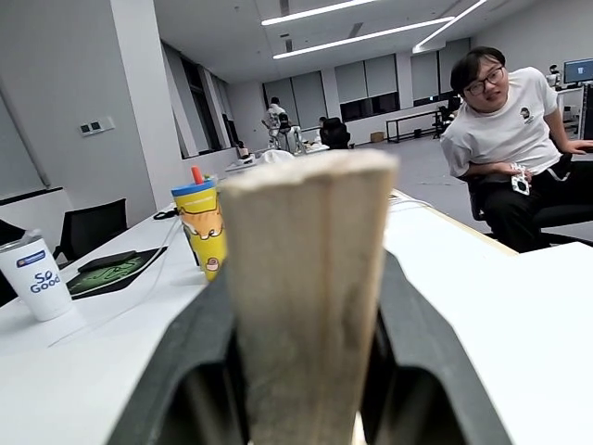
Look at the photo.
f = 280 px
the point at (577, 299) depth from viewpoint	31.3 cm
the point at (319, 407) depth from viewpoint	6.5 cm
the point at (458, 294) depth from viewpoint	37.1 cm
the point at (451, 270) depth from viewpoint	42.4 cm
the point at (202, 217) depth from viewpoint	54.1 cm
